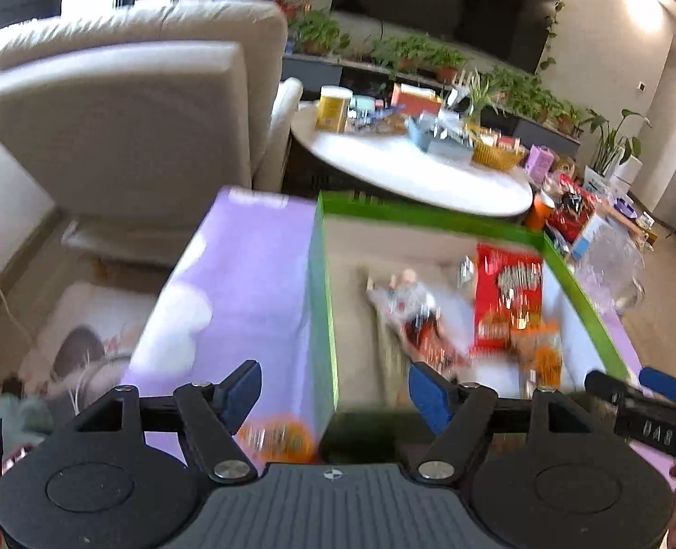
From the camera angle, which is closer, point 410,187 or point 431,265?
point 431,265

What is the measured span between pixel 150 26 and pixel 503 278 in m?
0.580

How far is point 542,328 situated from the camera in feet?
0.975

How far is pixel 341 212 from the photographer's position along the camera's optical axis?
325 mm

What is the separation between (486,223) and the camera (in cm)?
34.8

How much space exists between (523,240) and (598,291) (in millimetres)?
144

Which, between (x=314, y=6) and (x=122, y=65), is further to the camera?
(x=314, y=6)

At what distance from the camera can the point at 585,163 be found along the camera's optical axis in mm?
2425

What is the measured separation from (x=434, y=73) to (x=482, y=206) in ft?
5.947

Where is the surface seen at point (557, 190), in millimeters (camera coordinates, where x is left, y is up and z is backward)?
(-686, 270, -915)

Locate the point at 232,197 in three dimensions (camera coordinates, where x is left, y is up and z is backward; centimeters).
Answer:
(12.8, 9.5, -40.5)

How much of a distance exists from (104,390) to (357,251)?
69.7 centimetres

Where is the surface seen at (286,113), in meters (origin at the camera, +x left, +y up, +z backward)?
(0.125, 0.398, -0.791)

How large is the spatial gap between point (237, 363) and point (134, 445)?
7.62 inches

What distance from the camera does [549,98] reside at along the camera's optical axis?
2.044 metres

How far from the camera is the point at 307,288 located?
0.318 m

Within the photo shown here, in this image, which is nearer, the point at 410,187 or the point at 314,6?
the point at 410,187

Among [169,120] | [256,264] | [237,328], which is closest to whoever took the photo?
[237,328]

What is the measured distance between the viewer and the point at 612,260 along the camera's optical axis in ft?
1.105

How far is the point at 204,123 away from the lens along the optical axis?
1.483 ft

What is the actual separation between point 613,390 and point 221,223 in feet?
1.254

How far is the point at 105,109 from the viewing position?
395mm

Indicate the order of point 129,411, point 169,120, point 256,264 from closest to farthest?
point 129,411 < point 256,264 < point 169,120
